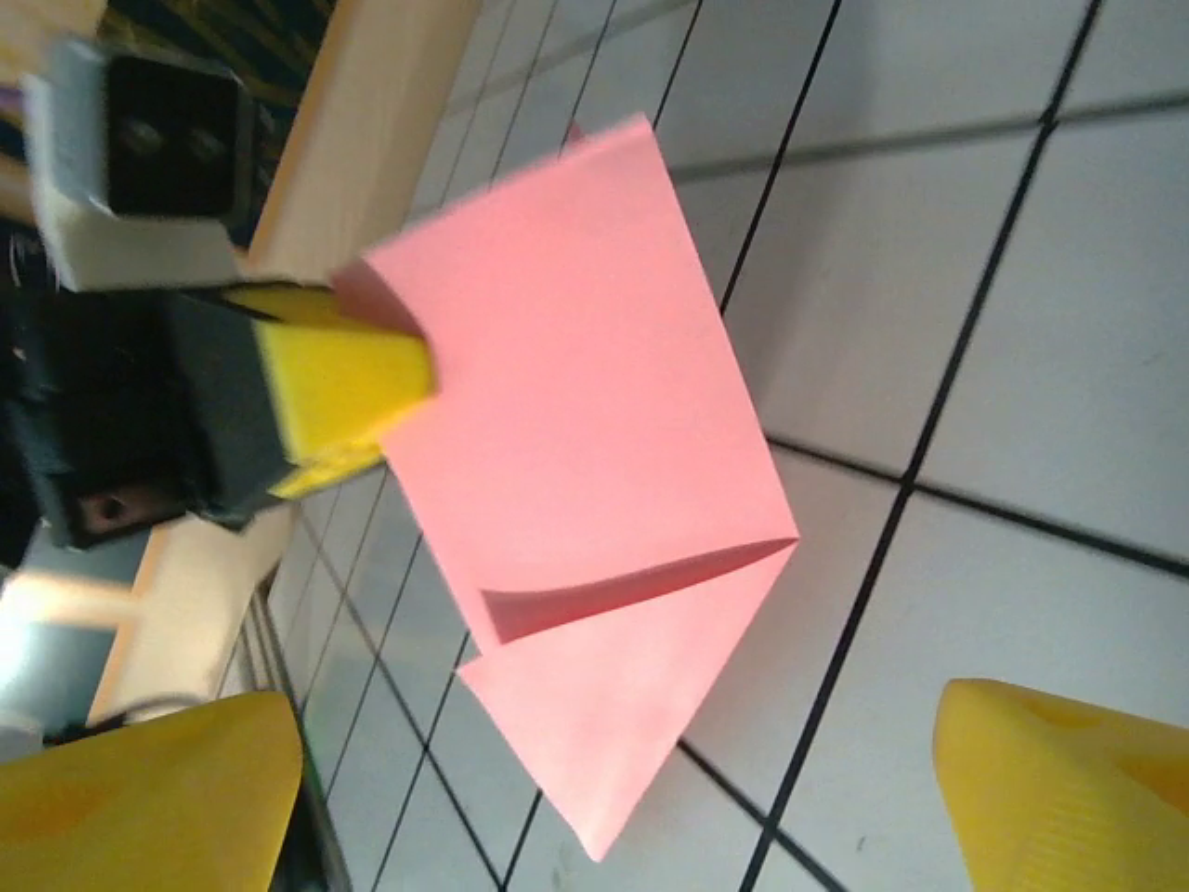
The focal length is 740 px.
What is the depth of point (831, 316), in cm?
23.1
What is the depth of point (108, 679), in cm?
72.6
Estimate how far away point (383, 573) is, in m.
0.486
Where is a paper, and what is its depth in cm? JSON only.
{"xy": [584, 469], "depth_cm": 17.5}
